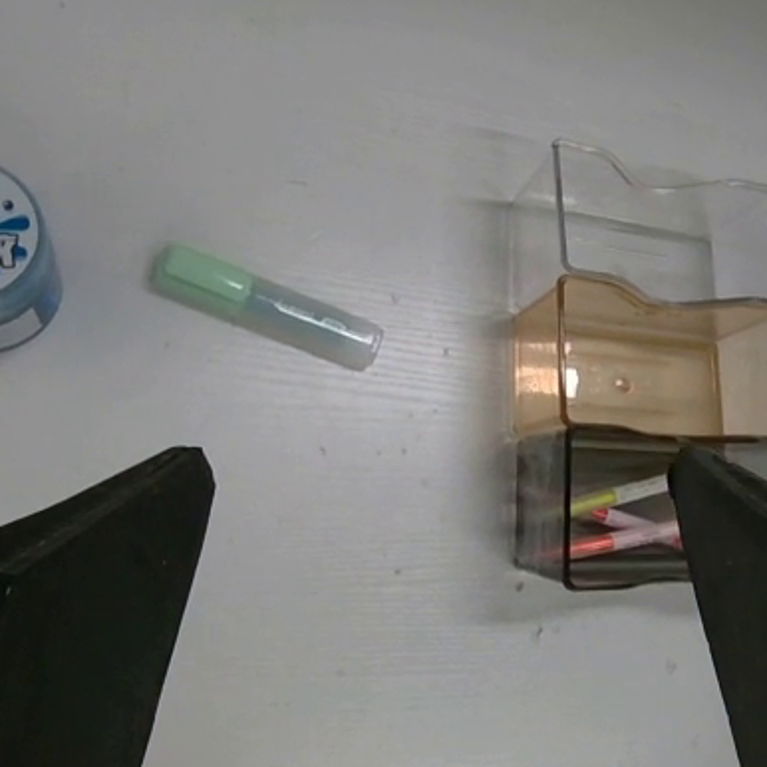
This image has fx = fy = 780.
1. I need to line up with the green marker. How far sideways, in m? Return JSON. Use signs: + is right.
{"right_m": -0.095}
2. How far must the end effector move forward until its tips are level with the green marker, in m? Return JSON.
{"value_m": 0.193}
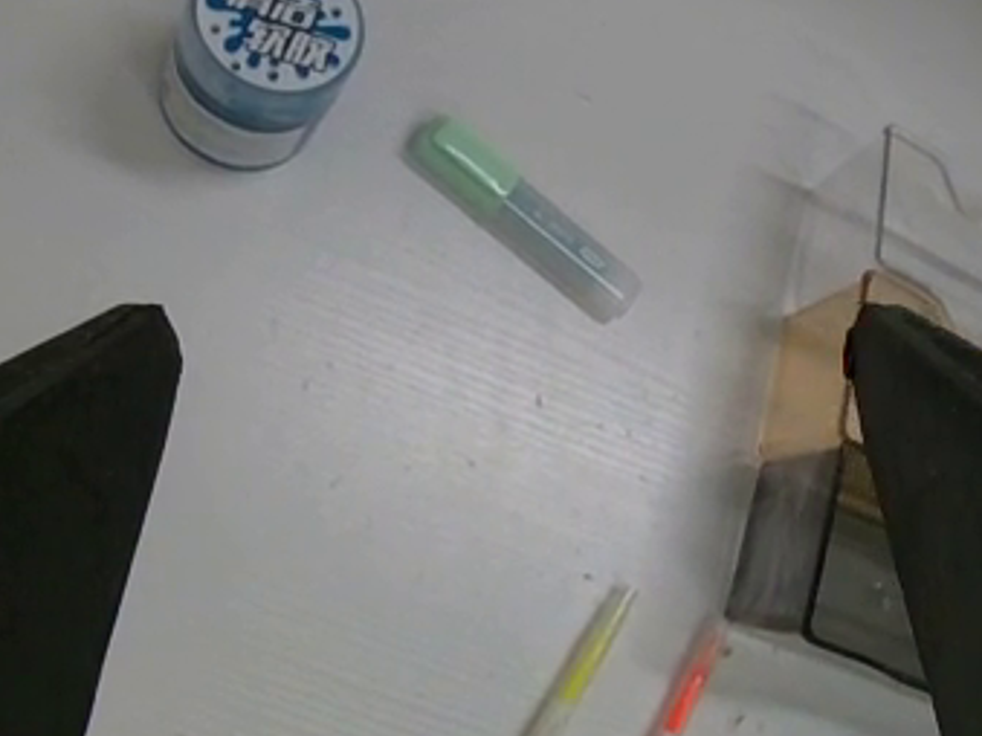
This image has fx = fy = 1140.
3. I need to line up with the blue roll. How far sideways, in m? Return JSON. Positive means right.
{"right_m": -0.096}
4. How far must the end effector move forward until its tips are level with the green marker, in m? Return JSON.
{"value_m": 0.222}
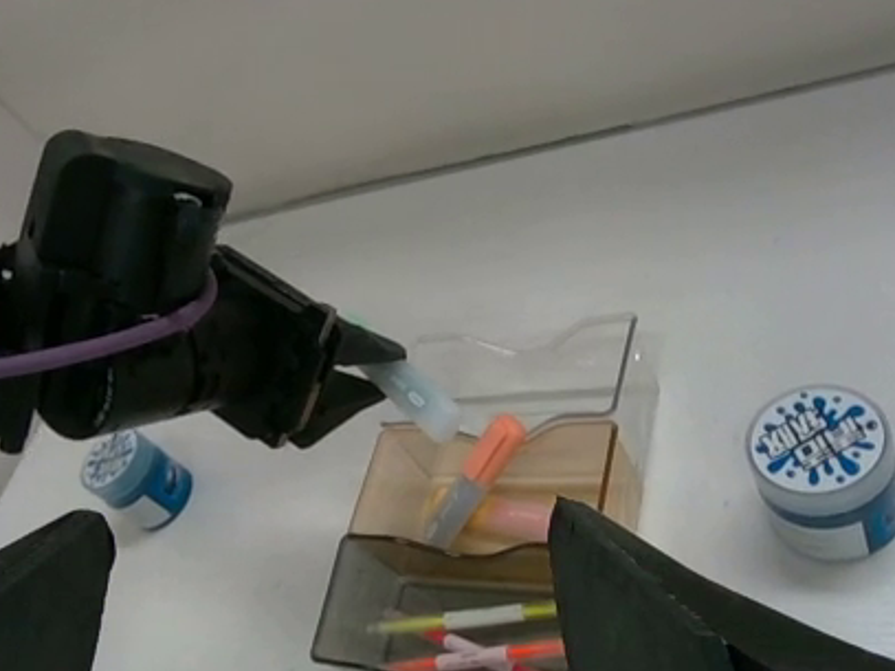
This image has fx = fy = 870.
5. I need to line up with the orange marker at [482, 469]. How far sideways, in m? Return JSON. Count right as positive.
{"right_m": 0.082}
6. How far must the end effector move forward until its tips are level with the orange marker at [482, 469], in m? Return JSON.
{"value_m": 0.232}
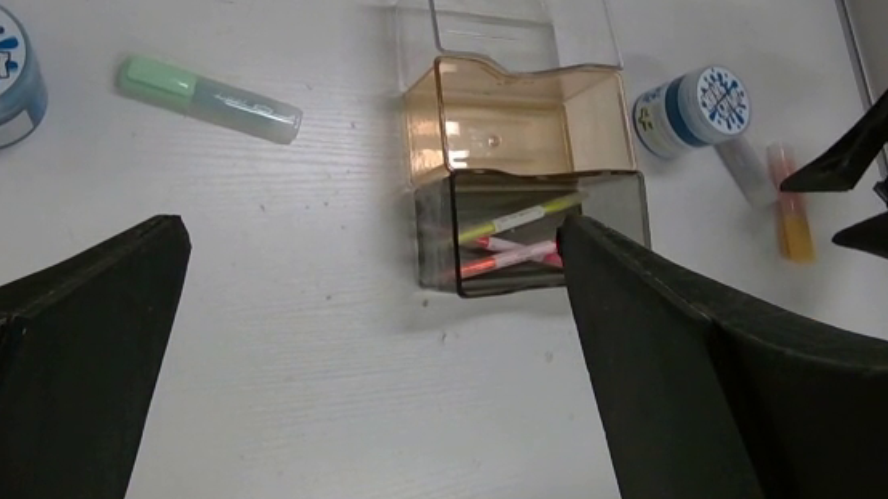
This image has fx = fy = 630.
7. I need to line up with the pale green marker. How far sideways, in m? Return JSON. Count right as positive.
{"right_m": -0.115}
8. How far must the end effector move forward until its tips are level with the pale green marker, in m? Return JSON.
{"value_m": 0.205}
